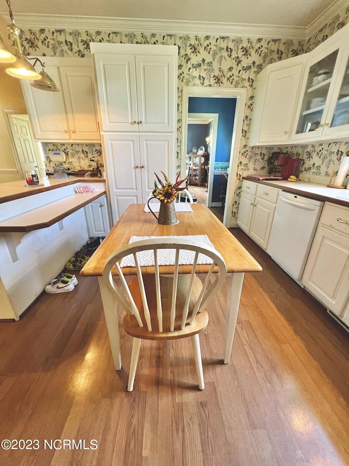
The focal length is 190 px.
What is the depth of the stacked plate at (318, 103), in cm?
202.3
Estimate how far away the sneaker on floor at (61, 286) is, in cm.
177.4
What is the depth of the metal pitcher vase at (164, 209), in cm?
123.7
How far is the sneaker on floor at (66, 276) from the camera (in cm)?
189.2
